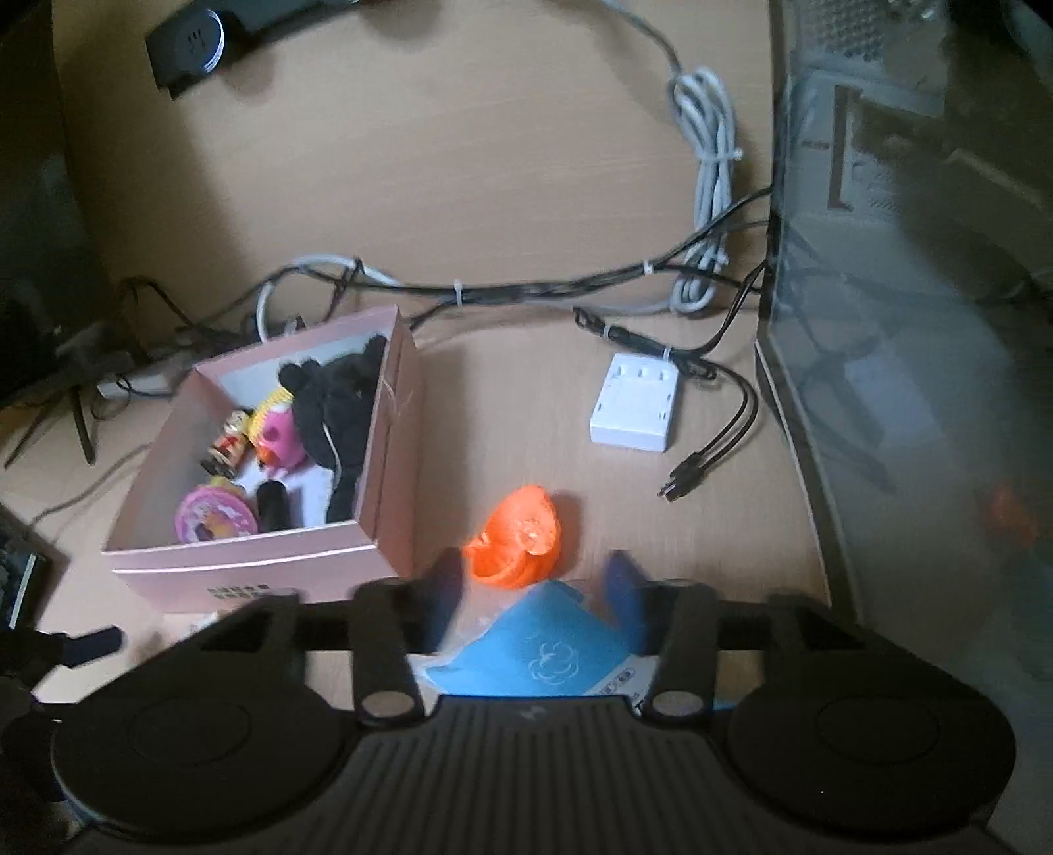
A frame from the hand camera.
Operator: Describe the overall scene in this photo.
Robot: A black gripper looks over a light wooden desk with a pink box of small toys on the left. An orange object and a blue packet sit near the gripper, and a white device lies further back on the right. Black and grey cables run along the back, with a dark screen on the left and a shiny panel on the right.
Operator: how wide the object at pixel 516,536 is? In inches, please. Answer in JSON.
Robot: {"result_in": 2.0}
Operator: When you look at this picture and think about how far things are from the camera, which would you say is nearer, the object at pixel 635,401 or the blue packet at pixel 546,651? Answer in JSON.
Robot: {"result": "blue packet"}
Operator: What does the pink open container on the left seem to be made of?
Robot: Cardboard
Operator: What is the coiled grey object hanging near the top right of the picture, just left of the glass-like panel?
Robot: A bundled cable
